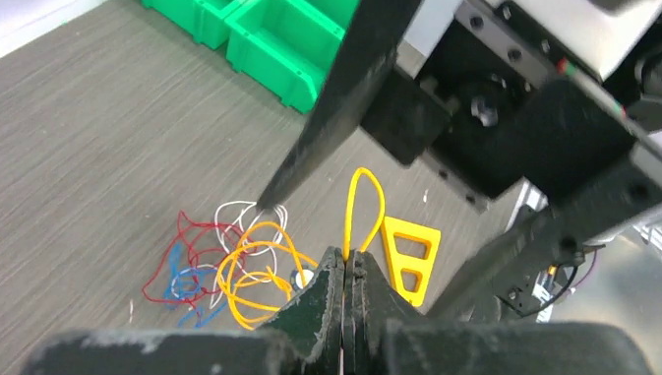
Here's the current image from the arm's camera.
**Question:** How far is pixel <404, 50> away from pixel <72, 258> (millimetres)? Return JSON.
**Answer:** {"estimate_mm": 655}

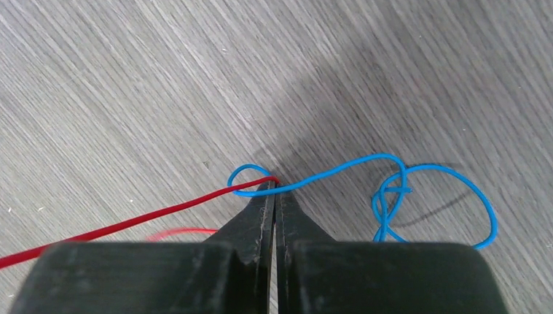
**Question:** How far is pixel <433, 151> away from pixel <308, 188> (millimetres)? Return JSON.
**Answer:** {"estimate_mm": 57}

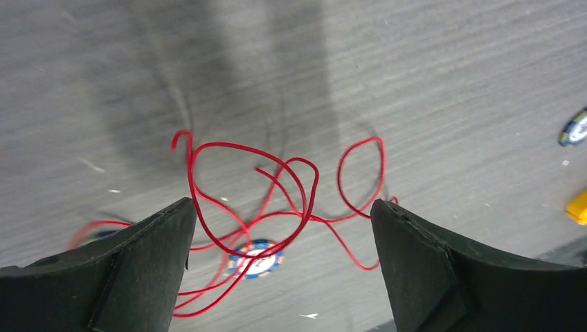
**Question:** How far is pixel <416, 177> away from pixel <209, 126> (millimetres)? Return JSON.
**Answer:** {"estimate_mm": 152}

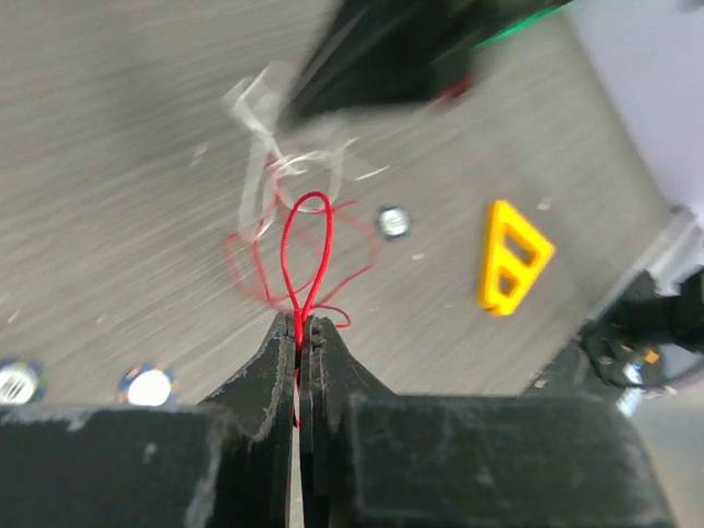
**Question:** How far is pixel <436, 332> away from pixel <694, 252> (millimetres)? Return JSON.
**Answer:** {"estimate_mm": 572}

